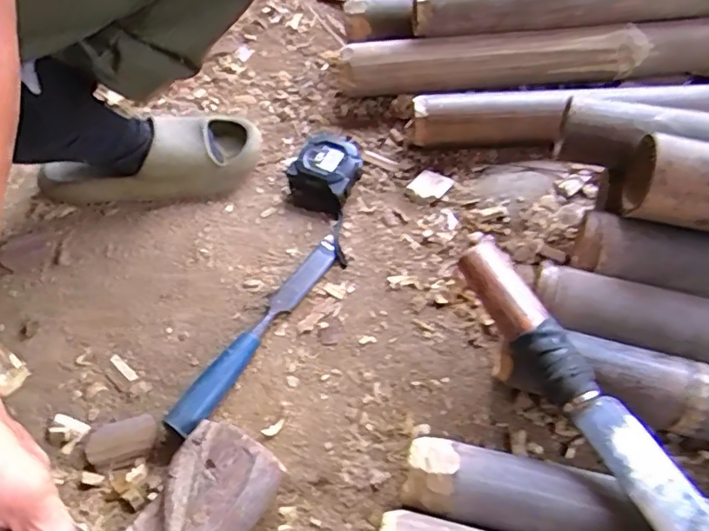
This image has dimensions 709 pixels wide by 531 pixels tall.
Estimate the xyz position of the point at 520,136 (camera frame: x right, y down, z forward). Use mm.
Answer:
(176, -138, 613)

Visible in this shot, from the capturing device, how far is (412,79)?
659mm

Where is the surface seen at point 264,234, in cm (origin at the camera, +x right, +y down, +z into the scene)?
(-9.1, -3.1, 58.4)

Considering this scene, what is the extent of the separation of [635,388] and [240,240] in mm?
374

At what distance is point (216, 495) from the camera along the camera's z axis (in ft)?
1.25

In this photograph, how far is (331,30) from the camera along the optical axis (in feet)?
2.66

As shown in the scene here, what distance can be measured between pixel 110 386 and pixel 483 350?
316mm

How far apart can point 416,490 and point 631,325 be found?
0.689ft

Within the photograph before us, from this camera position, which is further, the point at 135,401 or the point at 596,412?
the point at 135,401

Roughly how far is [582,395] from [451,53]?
42.4cm

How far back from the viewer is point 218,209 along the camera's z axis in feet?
1.99

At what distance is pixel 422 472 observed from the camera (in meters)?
0.39

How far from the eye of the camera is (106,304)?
0.54 meters

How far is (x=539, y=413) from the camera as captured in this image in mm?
460

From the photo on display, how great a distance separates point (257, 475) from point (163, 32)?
0.37 metres

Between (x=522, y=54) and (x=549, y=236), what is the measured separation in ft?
0.82

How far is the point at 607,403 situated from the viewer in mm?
385

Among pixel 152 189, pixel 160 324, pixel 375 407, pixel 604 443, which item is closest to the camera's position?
pixel 604 443

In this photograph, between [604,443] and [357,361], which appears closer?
[604,443]

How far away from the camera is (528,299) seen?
423mm

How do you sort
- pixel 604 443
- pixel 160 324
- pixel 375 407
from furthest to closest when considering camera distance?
pixel 160 324 → pixel 375 407 → pixel 604 443

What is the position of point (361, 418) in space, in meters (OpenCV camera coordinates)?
(0.006, 0.122, 0.462)

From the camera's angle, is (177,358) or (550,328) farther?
(177,358)
